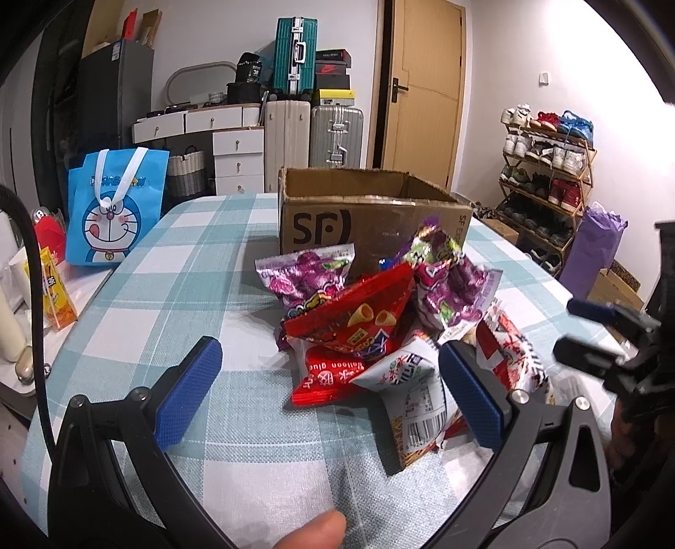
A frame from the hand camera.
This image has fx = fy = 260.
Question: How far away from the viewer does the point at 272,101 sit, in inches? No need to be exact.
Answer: Roughly 72 in.

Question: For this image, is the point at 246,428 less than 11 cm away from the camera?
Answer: no

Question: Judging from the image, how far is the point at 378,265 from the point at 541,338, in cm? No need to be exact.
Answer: Looks like 26 cm.

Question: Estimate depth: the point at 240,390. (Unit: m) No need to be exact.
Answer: That's 0.22 m.

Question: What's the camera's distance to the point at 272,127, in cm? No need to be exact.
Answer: It's about 193 cm away.

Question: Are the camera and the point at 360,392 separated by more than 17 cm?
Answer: yes

